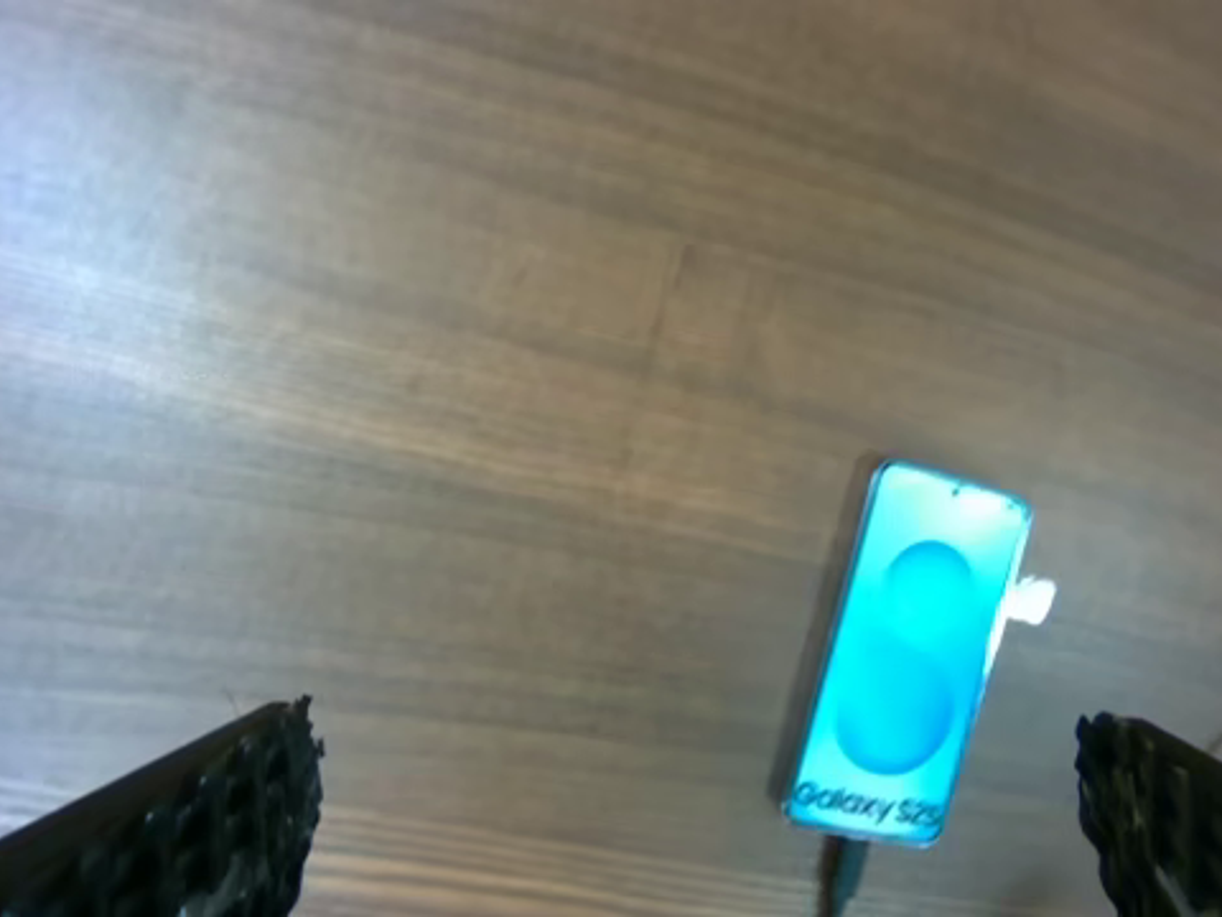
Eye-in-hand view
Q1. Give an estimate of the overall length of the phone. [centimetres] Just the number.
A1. 14.5

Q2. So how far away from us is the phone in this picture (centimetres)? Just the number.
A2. 32.6

